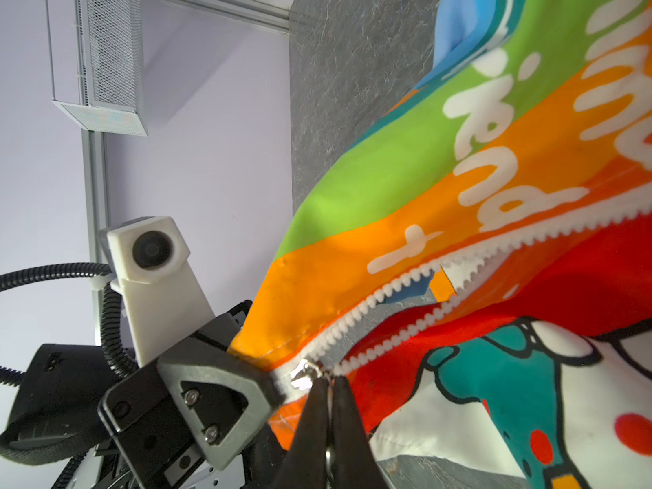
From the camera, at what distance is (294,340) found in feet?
0.378

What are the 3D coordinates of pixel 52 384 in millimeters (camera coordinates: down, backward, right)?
(87, -188, -183)

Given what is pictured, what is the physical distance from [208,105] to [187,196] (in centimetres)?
19.8

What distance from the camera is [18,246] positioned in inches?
19.80

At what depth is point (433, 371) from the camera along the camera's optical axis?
0.186 meters

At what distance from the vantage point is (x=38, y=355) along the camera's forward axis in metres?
0.196

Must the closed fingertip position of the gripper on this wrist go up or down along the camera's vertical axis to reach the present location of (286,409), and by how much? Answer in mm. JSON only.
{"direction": "down", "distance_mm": 19}

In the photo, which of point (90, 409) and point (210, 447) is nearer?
point (210, 447)

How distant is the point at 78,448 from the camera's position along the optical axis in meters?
0.175

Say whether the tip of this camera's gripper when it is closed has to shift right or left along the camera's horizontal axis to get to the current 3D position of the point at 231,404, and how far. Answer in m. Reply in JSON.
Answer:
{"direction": "left", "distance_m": 0.053}

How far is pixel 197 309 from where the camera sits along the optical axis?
190mm

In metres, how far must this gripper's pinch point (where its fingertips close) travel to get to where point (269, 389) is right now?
0.032

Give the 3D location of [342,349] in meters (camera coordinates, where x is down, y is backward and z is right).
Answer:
(0.041, -0.115, 0.007)

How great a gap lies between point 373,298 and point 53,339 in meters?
0.696

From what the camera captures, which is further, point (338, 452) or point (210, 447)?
point (210, 447)

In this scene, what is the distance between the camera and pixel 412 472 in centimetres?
29.2

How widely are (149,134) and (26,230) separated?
0.883 feet

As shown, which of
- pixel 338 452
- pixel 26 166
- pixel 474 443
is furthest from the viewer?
pixel 26 166

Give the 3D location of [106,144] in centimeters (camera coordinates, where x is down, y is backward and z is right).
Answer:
(-18.7, -54.1, -43.5)

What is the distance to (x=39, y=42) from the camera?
492 millimetres

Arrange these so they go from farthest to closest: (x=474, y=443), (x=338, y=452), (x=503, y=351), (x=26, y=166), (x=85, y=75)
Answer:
(x=26, y=166) > (x=85, y=75) > (x=474, y=443) > (x=503, y=351) > (x=338, y=452)

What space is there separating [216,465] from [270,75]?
71.3 cm

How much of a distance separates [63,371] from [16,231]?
0.498m

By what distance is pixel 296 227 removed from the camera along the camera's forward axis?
11.2cm

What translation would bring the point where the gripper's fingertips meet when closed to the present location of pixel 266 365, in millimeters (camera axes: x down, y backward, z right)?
(2, -25, -26)

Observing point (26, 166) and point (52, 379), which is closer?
point (52, 379)

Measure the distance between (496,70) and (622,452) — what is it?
0.132 metres
